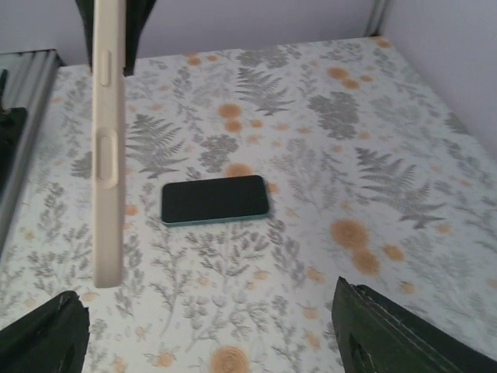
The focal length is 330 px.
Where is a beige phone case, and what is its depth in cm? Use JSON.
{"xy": [108, 123], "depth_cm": 14.1}
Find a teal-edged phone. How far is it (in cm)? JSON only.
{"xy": [209, 201], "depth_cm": 45.9}
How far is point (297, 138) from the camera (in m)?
0.54
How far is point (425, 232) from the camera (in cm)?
42.4
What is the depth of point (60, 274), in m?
0.41
